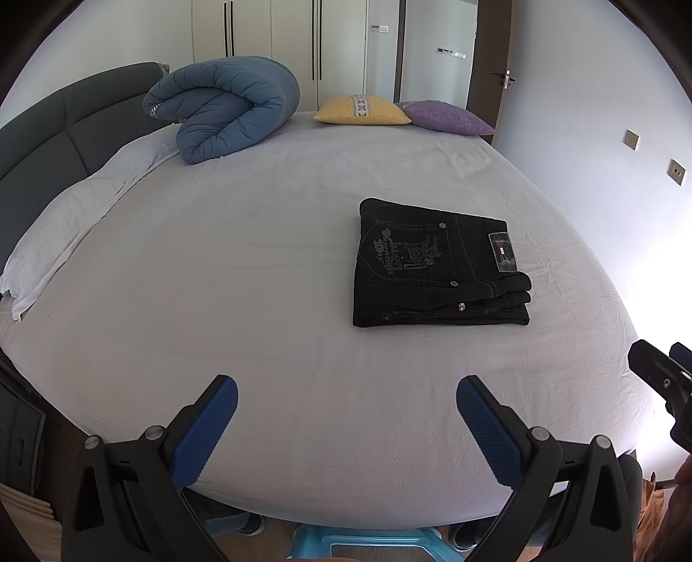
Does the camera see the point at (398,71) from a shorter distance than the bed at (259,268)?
nope
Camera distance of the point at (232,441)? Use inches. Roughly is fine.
Depth: 12in.
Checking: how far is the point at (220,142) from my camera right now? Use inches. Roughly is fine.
About 36in from the camera.
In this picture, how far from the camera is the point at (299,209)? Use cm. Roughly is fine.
Around 67cm.
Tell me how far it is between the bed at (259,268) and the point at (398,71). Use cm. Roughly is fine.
Looks like 494cm.
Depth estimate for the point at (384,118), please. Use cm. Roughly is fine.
Around 114cm.
